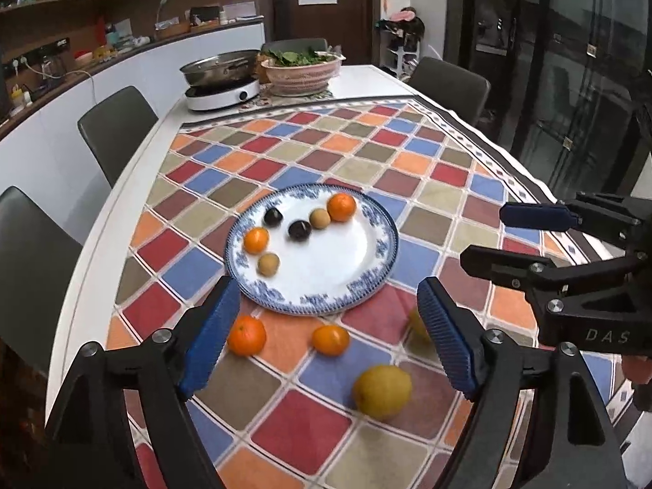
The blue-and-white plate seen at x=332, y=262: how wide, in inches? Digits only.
8.4
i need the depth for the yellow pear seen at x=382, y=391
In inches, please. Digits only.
7.0
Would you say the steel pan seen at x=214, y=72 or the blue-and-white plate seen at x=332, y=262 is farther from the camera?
steel pan
